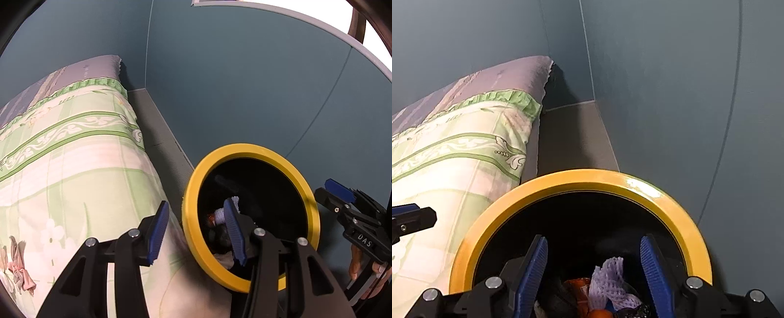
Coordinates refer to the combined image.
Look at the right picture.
Distance to the bin at pixel (580, 178) exceeds distance to the blue wall at pixel (758, 91) by how much?
1) 6.6 centimeters 2) 14.3 centimeters 3) 3.0 centimeters
Answer:
2) 14.3 centimeters
Distance to pixel (492, 21) exceeds distance to the bed at pixel (441, 171) by how much?
1) 132.3 centimeters 2) 85.6 centimeters 3) 35.8 centimeters 4) 55.4 centimeters
Answer:
2) 85.6 centimeters
Distance to the narrow grey floor strip at pixel (573, 135) exceeds distance to the orange-red wrapper at pixel (580, 289) by how much?
1) 106.2 centimeters 2) 180.5 centimeters
Answer:
1) 106.2 centimeters
Distance to pixel (727, 141) exceeds distance to pixel (740, 90) by how much?
1) 7.2 centimeters 2) 4.1 centimeters
Answer:
2) 4.1 centimeters
Distance to pixel (427, 44) exceeds distance to pixel (569, 197) by how much?
1) 58.8 centimeters 2) 224.9 centimeters 3) 143.8 centimeters 4) 92.0 centimeters
Answer:
4) 92.0 centimeters
Tell me how much more distant pixel (445, 87) is than pixel (442, 243).
1) 159.2 centimeters 2) 112.4 centimeters
Answer:
2) 112.4 centimeters
